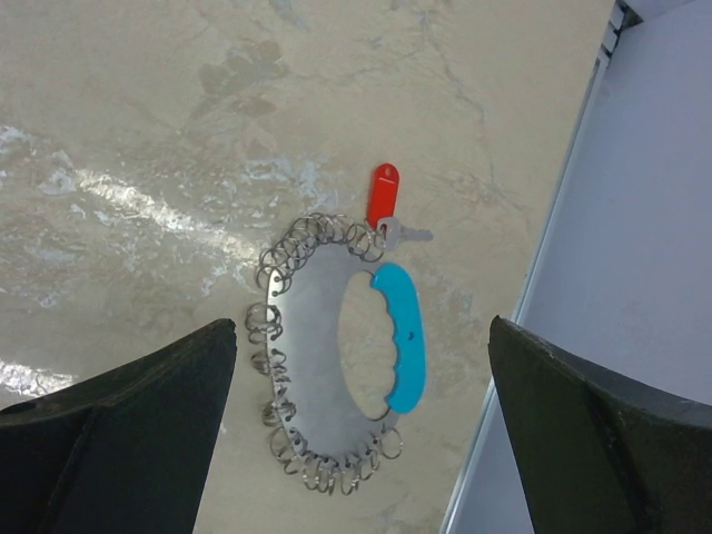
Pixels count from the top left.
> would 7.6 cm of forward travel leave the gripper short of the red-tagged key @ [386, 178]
Yes
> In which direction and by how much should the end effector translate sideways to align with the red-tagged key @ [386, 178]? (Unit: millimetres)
17 mm right
